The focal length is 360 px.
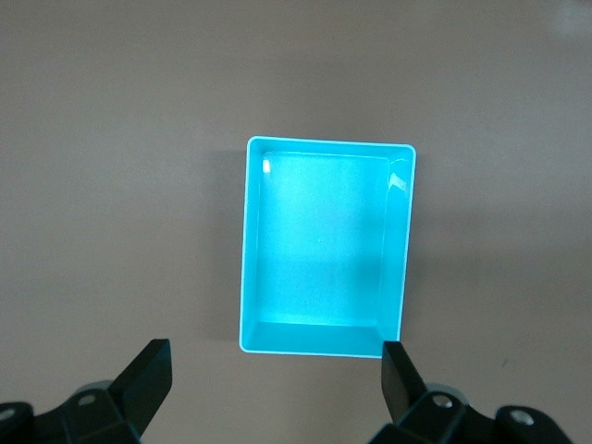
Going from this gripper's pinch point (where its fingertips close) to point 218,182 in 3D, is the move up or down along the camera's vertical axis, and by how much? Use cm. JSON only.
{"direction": "up", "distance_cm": 13.6}

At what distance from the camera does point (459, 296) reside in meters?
0.642

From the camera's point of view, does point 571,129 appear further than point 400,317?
Yes

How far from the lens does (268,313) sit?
0.640 meters

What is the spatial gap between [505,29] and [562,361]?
0.602m

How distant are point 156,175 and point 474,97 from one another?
558 mm

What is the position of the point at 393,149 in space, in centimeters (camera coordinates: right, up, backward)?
(14.1, 11.4, -53.3)

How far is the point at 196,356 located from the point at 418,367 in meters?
0.405

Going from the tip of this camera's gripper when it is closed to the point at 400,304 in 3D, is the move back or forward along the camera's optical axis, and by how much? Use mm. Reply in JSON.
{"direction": "forward", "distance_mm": 378}

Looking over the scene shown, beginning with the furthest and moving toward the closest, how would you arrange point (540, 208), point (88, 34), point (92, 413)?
point (540, 208), point (88, 34), point (92, 413)

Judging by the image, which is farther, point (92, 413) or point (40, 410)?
point (40, 410)

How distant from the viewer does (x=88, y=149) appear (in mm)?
604

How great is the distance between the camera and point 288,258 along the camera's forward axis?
2.067 feet

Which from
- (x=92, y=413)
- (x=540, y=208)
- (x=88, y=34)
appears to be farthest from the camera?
(x=540, y=208)

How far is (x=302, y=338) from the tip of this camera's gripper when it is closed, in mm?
443

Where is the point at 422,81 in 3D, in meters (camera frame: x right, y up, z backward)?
(0.209, 0.244, -0.604)

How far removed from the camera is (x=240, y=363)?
64.7 cm

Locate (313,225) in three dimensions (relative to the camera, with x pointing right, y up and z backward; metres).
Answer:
(0.025, 0.001, -0.625)

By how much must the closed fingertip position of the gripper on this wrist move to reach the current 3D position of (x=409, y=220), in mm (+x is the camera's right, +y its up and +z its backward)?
(173, 70, -365)

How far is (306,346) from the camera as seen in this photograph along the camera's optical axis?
0.562 metres

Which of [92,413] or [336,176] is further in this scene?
[336,176]

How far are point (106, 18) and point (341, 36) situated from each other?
388 millimetres

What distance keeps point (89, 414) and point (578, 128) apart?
0.783m

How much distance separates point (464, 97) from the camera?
1.994ft

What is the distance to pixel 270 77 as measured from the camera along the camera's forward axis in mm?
598

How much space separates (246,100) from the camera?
23.66 inches

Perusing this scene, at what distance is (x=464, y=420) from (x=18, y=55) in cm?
77.9
